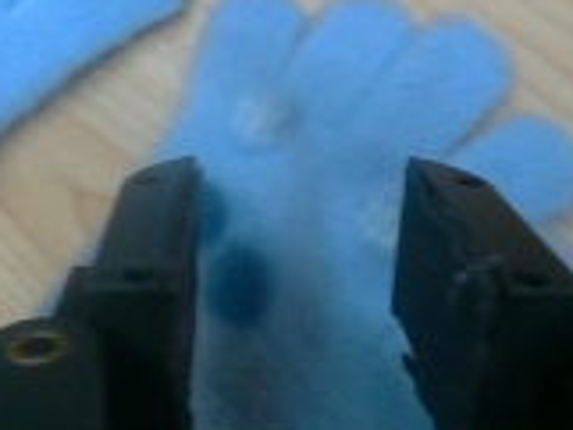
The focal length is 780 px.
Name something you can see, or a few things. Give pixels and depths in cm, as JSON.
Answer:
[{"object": "blue glove", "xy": [361, 282], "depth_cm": 10.7}]

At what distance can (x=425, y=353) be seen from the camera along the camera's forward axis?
0.279 feet

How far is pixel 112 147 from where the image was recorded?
149mm

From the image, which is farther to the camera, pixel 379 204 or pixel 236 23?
pixel 236 23

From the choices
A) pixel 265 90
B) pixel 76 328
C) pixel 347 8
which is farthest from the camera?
pixel 347 8

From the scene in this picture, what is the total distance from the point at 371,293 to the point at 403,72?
2.15 inches

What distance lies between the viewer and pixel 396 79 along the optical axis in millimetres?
144

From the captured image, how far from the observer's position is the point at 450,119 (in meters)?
0.140

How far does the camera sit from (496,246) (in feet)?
0.259

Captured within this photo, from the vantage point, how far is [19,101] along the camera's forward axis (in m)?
0.144

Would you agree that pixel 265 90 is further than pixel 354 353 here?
Yes

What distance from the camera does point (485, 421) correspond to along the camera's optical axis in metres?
0.072

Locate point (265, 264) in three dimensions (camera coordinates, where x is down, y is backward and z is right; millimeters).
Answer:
(7, -108, -3)

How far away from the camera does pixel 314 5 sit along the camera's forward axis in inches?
6.40

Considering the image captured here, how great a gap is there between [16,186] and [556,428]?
10.8 cm

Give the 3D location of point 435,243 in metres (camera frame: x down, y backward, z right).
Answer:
(0.003, -0.085, 0.016)

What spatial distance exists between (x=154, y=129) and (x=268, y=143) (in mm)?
34
